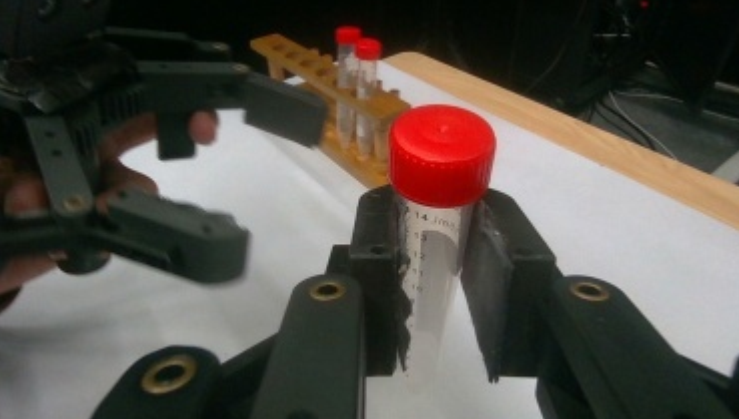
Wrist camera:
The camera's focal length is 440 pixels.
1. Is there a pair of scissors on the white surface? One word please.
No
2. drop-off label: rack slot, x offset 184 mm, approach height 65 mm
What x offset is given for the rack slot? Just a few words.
184 mm
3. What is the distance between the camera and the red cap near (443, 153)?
0.072 metres
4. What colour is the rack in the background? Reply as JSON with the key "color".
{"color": "light brown"}
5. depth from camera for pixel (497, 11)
1.493 metres
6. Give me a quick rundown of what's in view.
A dark gripper holds a clear graduated tube with a red screw cap over a white surface. Behind it, a wooden rack holds two more red-capped tubes. Another dark gripper is on the left with part of a person's hand behind it.
